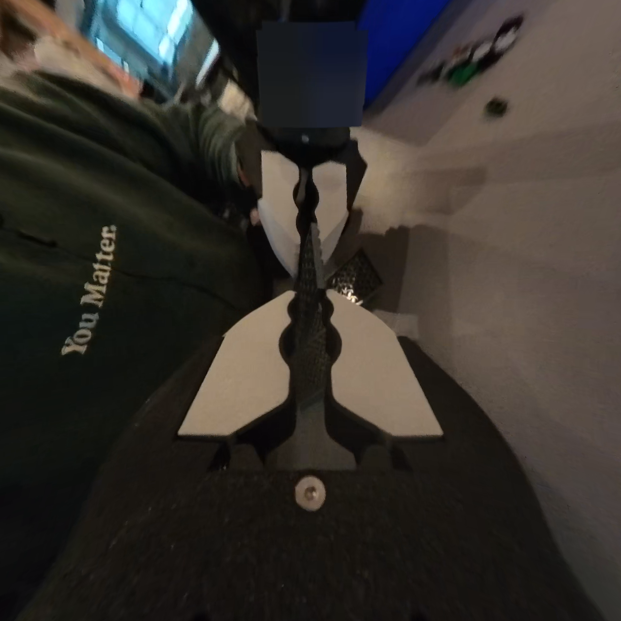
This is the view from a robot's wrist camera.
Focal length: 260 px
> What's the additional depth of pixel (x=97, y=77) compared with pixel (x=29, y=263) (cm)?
205.2
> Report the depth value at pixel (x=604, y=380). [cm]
12.4
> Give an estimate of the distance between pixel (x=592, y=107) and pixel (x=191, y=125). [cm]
41.5
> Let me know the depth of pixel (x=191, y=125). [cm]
36.0
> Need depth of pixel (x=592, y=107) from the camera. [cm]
16.7
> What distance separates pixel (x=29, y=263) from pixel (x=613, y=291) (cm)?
39.4
